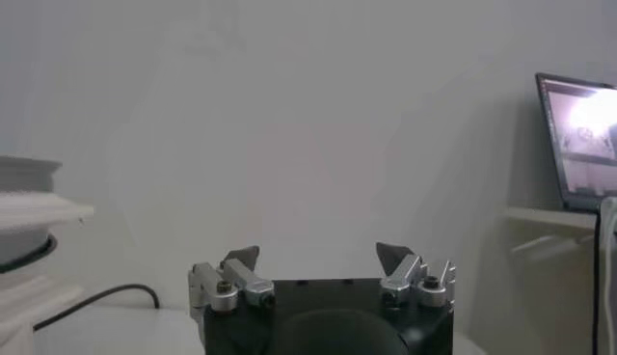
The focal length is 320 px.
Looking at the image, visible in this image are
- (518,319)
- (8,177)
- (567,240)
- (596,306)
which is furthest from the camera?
(518,319)

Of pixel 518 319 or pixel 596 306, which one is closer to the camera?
pixel 596 306

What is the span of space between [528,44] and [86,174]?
84.3cm

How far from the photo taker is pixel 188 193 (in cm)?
52.6

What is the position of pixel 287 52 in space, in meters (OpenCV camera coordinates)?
(-0.040, -0.229, 0.555)

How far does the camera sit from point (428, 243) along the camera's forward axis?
23.03 inches

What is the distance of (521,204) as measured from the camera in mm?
611

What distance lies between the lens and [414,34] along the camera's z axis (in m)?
0.591

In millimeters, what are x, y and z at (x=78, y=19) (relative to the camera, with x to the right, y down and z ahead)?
(-374, -263, 506)

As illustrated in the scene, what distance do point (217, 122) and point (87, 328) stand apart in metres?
0.351

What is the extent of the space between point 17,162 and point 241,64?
15.27 inches

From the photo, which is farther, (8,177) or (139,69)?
(139,69)

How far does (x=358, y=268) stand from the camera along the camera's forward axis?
0.566 meters

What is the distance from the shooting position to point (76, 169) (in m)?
0.502

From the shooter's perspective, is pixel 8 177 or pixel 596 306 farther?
pixel 596 306

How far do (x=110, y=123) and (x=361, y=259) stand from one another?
478 mm

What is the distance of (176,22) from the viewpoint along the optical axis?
0.528 meters

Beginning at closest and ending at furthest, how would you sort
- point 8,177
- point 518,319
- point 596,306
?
point 8,177
point 596,306
point 518,319

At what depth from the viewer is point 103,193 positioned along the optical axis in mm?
507

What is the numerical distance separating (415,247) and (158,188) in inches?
18.12

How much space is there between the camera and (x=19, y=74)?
1.614 feet

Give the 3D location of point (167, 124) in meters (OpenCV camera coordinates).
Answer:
(-0.237, -0.096, 0.523)

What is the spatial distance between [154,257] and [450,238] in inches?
20.55
